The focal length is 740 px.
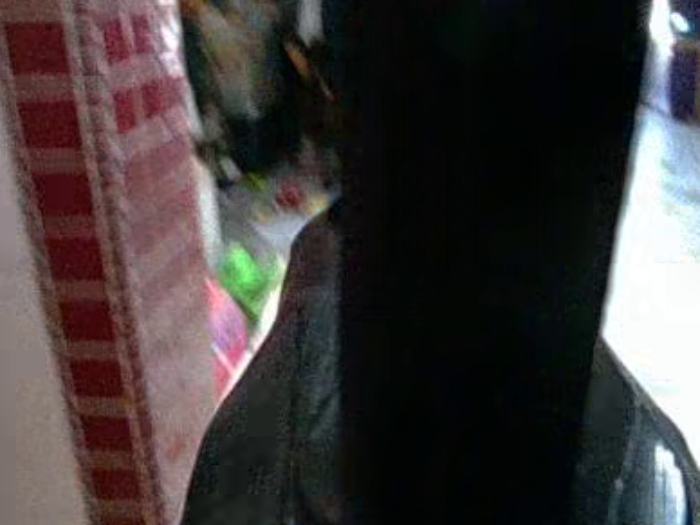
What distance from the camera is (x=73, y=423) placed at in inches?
23.79

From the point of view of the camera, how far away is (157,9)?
1.869 feet

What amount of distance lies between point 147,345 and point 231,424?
0.517m

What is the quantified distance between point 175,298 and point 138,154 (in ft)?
0.460

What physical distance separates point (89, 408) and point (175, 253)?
0.140m

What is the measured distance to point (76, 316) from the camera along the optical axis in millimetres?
559

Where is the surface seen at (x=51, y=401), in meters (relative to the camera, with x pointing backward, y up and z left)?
(-0.603, -0.111, 0.240)

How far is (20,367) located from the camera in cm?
59.4

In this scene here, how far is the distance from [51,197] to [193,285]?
18.1 cm

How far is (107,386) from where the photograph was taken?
1.906 feet

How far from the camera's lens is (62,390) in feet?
1.945

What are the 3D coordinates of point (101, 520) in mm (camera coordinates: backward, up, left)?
(-642, -219, 212)

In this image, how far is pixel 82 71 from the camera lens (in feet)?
1.556

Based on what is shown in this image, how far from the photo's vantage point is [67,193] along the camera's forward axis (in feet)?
1.691

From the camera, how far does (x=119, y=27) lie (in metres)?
0.503

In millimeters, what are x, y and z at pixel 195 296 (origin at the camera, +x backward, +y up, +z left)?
(-681, -30, 141)

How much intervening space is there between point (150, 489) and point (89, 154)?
0.283 m

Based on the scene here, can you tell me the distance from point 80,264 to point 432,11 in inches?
20.62
